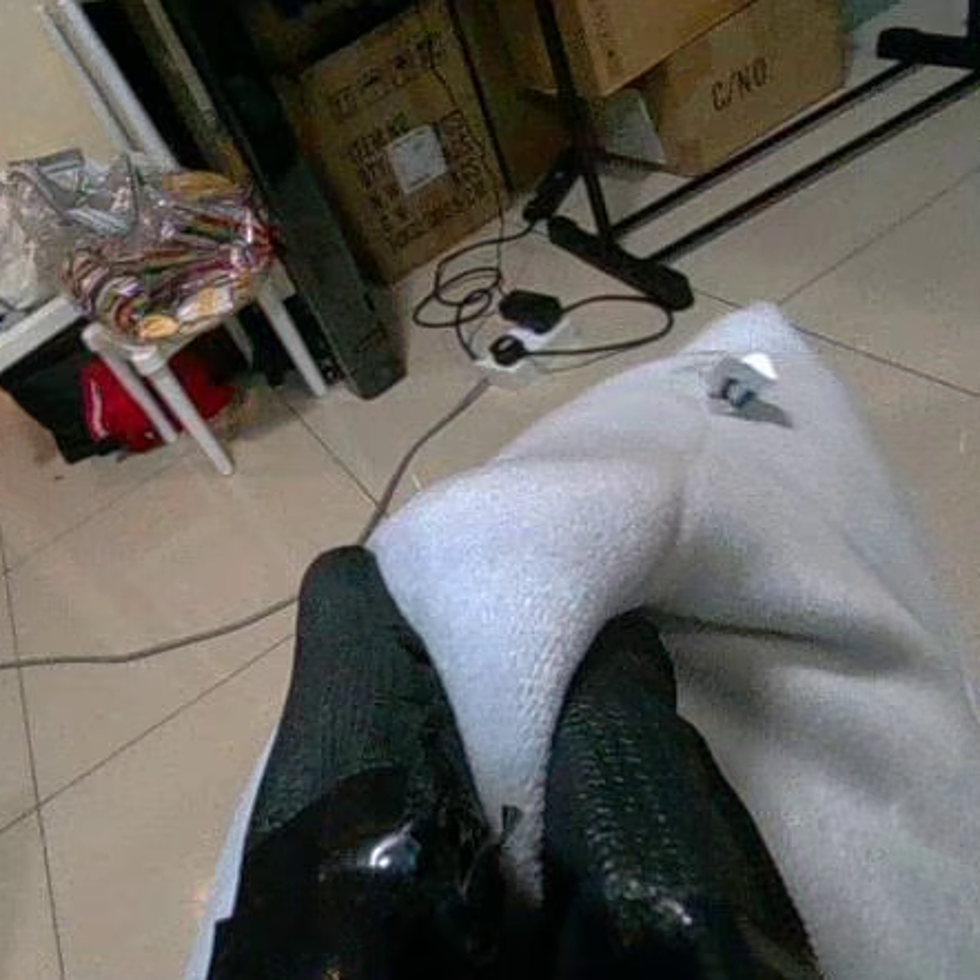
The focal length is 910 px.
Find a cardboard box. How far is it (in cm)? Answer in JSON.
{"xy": [389, 123], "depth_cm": 144.2}
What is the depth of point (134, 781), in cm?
102.0
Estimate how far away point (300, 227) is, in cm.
120.3
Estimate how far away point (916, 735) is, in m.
0.104
